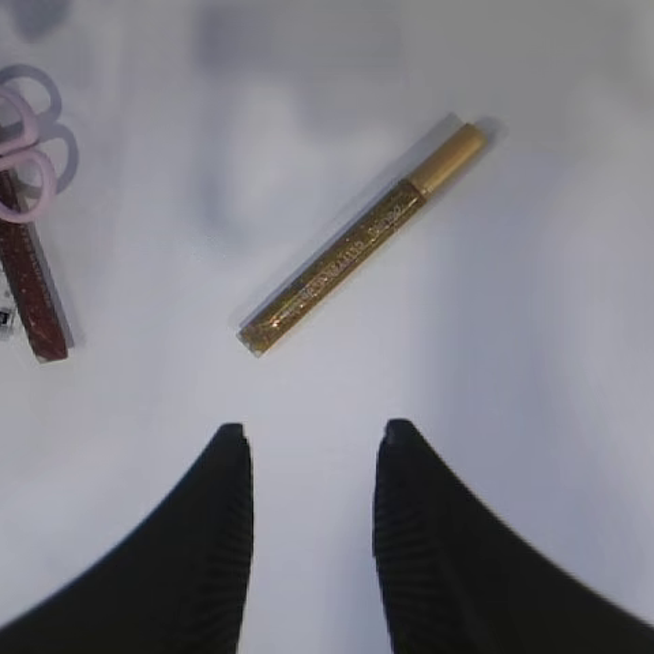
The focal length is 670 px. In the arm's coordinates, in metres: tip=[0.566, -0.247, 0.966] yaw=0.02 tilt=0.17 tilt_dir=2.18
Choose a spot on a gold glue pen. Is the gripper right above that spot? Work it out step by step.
Gold glue pen: pixel (361, 245)
Where the gripper would land: (338, 252)
Gap right in the image ~ 0.009 m
Gap up in the image ~ 0.003 m
Image right, in the arm's axes = (cos(yaw), sin(yaw)) = (cos(0.02), sin(0.02)) = (1.000, 0.020)
Image up, in the arm's axes = (-sin(yaw), cos(yaw)) = (-0.020, 1.000)
Move = gap right * image right + gap up * image up = 0.009 * (1.000, 0.020) + 0.003 * (-0.020, 1.000) = (0.009, 0.003) m
New position = tip + move = (0.566, -0.247) + (0.009, 0.003) = (0.575, -0.244) m
Length of the move = sqrt(0.009**2 + 0.003**2) = 0.009 m
Lined up (within 0.02 m)? 0.009 < 0.02, so yes
